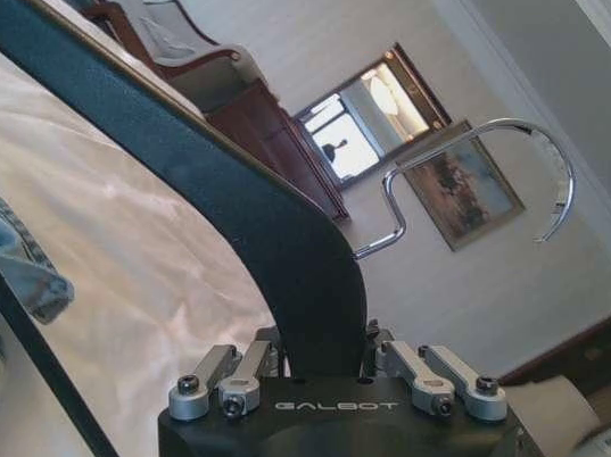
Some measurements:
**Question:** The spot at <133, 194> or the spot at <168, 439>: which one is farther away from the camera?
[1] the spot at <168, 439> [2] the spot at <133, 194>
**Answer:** 2

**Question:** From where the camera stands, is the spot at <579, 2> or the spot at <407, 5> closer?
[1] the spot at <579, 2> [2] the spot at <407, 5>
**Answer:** 1

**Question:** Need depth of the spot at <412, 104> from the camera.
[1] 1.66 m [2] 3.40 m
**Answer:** 2

